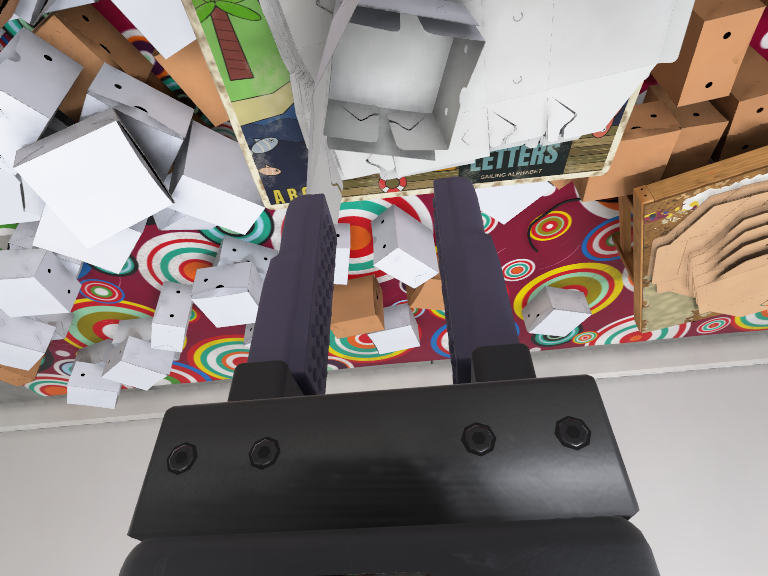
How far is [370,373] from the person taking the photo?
5.013ft

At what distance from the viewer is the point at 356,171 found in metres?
0.595

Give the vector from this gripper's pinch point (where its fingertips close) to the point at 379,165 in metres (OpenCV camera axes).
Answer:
(-0.005, -0.136, 0.461)

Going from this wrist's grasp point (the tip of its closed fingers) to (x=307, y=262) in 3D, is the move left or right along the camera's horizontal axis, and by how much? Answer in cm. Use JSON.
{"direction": "left", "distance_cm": 1.7}

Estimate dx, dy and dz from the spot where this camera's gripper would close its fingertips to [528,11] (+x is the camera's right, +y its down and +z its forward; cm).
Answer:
(14.5, -25.4, 32.7)

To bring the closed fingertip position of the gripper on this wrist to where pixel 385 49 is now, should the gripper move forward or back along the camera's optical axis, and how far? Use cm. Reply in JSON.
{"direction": "forward", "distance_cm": 34.8}

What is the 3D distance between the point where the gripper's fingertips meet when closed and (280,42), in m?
0.438

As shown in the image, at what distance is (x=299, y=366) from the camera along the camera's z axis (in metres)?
0.089

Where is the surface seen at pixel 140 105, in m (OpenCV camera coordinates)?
(-0.323, -0.242, 0.605)

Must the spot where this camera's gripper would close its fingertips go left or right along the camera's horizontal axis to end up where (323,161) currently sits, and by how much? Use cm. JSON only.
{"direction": "left", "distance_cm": 6.1}

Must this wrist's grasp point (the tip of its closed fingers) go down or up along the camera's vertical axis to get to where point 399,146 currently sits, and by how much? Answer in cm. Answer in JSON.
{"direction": "up", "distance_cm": 13.0}

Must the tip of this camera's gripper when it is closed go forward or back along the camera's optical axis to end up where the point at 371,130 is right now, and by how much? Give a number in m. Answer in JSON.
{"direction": "forward", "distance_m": 0.364}

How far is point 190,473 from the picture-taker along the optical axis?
2.65 inches

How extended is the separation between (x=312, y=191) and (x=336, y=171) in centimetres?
9.0

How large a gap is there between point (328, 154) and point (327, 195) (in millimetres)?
51

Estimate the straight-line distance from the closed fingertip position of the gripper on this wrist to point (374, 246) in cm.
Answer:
79.7

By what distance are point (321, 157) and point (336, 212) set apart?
5.9cm

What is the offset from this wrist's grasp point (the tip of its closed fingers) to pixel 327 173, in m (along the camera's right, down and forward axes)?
(-0.058, -0.096, 0.343)

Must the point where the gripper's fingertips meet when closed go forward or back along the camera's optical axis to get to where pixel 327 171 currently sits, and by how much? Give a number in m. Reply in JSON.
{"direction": "forward", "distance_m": 0.344}

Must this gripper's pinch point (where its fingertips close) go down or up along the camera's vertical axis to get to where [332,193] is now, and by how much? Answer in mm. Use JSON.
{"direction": "up", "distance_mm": 77}
